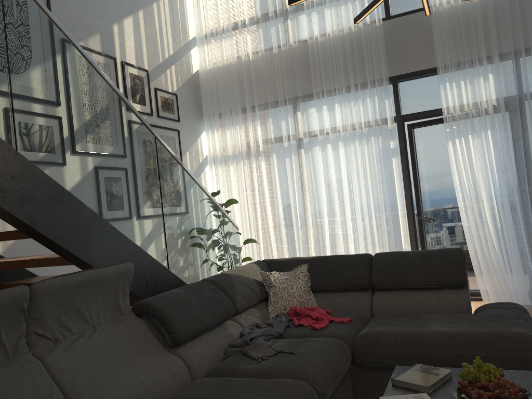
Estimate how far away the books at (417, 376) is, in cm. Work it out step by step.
Edges: (391, 381), (451, 371)
Physical size ~ 27.7 cm
Apparent size = sqrt((451 - 391)**2 + (381 - 371)**2) = 61 px
Focal length ~ 460 px
Depth = focal length * physical size / apparent size = 460 * 27.7 / 61 = 208.9 cm
